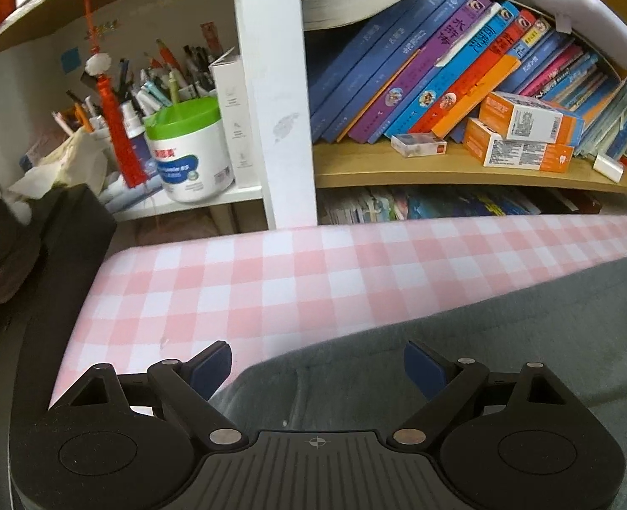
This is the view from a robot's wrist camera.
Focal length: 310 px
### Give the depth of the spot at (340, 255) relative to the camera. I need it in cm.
26.5 cm

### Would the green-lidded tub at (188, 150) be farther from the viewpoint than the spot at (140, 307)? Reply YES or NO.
YES

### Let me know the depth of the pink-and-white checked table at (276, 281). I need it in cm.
24.8 cm

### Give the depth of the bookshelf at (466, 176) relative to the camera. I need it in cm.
29.3 cm

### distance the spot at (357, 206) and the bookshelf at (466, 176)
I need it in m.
0.130 m

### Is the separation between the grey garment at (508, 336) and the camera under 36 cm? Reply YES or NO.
YES

